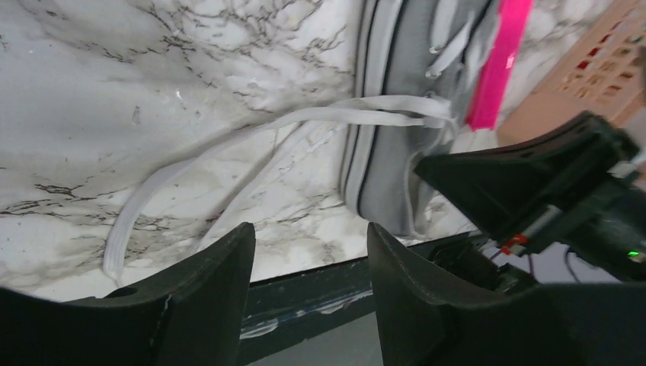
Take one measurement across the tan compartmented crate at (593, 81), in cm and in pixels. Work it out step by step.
Actual size ≈ 10.3 cm
Edges: (560, 61), (626, 121)
Size in pixels = √((626 - 560)² + (121 - 61)²) = 89 px
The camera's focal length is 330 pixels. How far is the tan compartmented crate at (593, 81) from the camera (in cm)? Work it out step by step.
Distance = focal length · actual size / size in pixels = 330 · 10.3 / 89 = 38.2 cm
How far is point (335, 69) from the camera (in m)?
0.215
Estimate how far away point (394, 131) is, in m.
0.233
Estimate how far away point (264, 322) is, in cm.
33.9
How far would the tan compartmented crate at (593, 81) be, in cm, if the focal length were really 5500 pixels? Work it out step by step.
Distance = focal length · actual size / size in pixels = 5500 · 10.3 / 89 = 636.5 cm
